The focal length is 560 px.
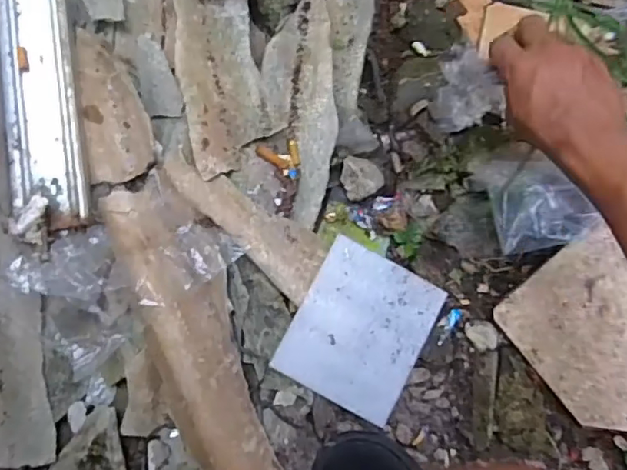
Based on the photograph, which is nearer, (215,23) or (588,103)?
(588,103)

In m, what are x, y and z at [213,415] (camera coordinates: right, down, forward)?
(-0.089, 0.157, 0.511)

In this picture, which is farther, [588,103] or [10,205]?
[10,205]

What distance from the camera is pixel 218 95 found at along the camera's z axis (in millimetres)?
559

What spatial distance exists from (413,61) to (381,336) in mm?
280

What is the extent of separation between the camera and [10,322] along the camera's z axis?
497 mm

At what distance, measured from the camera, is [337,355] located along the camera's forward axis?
0.533 meters

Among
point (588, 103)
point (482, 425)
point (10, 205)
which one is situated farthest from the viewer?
point (482, 425)

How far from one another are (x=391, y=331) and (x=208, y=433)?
188 mm

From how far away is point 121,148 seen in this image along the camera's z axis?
1.759 feet

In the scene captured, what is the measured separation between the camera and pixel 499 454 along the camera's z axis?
0.566m

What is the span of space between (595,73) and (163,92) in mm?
388

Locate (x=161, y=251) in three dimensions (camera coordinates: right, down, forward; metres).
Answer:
(-0.141, 0.014, 0.515)

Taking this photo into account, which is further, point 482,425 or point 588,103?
point 482,425

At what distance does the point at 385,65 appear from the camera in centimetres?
58.2

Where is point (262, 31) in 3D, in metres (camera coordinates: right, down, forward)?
(-0.056, -0.223, 0.589)

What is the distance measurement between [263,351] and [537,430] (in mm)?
266

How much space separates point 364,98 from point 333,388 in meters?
0.296

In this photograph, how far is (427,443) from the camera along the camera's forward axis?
565mm

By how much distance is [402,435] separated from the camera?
56.0cm

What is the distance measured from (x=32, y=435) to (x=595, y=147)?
51.2cm

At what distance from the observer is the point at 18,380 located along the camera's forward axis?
50.6 cm

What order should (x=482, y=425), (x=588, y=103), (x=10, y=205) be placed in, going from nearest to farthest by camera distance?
1. (x=588, y=103)
2. (x=10, y=205)
3. (x=482, y=425)
